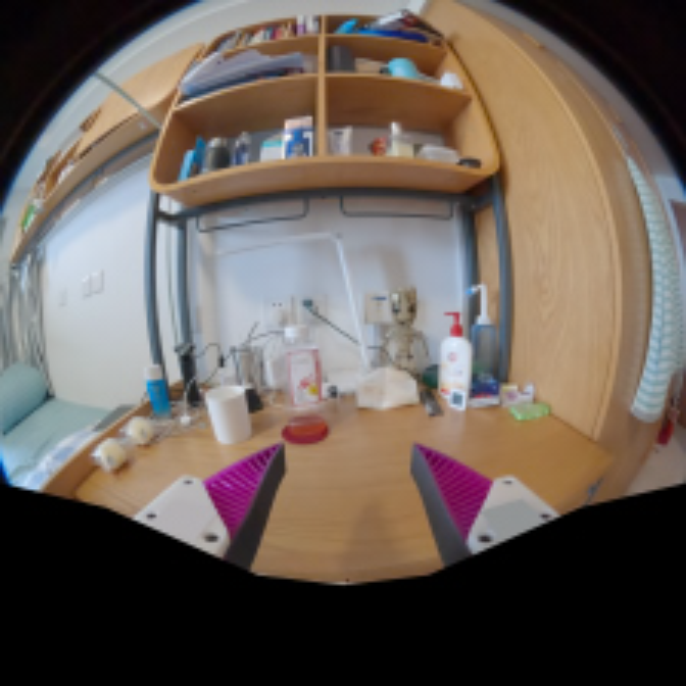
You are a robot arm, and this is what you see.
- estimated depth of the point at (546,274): 407 mm
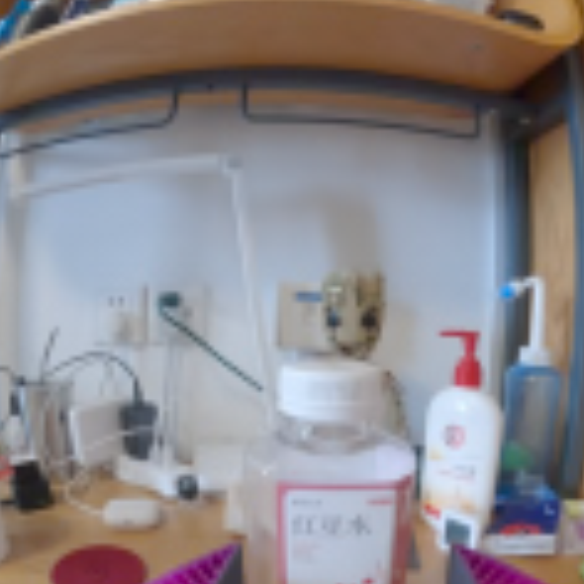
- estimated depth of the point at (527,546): 279 mm
